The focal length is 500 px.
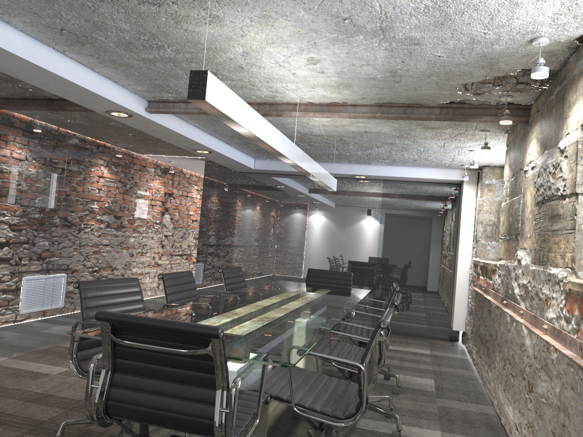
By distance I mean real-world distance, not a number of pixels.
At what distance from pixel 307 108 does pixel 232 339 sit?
86.4 inches

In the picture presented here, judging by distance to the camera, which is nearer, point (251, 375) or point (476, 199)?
point (251, 375)

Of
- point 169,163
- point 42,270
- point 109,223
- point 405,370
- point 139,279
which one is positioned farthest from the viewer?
point 169,163

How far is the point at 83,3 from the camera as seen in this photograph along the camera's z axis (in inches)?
92.3

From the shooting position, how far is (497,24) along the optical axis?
2204 millimetres

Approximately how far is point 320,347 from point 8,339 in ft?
8.46

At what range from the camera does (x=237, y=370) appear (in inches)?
95.8

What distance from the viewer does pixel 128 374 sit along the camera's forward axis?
1.83m

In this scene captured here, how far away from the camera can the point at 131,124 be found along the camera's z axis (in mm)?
4454

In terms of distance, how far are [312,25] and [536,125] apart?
5.35 ft

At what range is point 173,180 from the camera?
6.50 meters

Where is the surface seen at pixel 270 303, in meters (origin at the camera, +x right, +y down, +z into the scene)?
(-0.13, 0.55, 3.26)

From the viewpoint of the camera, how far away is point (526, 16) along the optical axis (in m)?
2.10

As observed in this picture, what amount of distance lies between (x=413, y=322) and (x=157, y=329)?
5349 mm

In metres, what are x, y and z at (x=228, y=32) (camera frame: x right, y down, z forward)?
(-0.32, -0.94, 2.55)

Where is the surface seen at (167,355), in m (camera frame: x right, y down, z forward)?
(-0.43, 0.48, 1.77)

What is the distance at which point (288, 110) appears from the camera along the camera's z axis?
3.81m

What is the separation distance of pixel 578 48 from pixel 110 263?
14.9 ft

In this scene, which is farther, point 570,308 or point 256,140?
point 256,140

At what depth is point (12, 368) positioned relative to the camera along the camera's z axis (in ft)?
12.3

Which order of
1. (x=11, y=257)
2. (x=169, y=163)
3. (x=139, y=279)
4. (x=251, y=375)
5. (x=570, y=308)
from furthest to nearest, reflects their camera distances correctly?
(x=169, y=163)
(x=139, y=279)
(x=11, y=257)
(x=251, y=375)
(x=570, y=308)

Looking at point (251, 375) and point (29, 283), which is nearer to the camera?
point (251, 375)

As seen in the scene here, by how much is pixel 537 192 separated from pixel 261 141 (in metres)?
1.61
